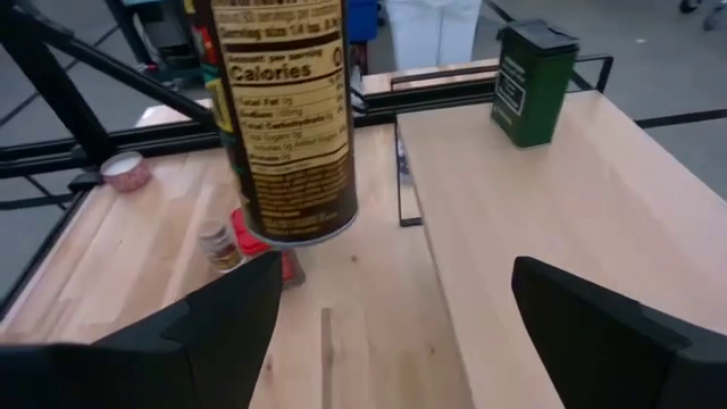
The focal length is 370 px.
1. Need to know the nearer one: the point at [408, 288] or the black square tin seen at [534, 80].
the black square tin seen at [534, 80]
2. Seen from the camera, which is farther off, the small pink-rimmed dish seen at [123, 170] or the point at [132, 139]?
the point at [132, 139]
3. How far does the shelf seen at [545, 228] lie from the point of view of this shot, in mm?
239 millimeters
